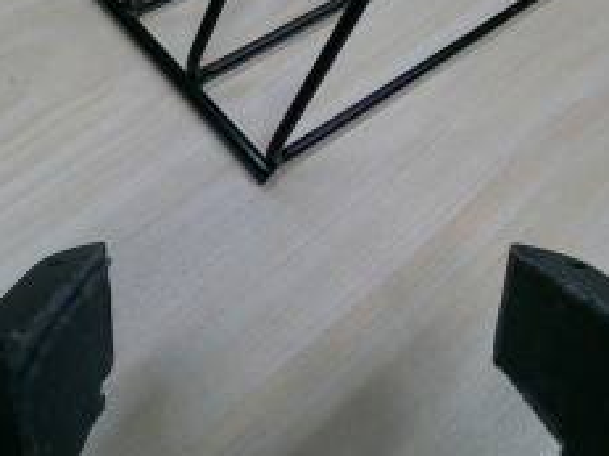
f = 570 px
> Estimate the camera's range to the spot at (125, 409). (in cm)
Approx. 11.3 centimeters.
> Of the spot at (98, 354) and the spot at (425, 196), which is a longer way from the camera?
The spot at (425, 196).
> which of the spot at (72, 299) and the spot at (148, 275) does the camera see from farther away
The spot at (148, 275).
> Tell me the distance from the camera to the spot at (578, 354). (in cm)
Approx. 8.2 centimeters.
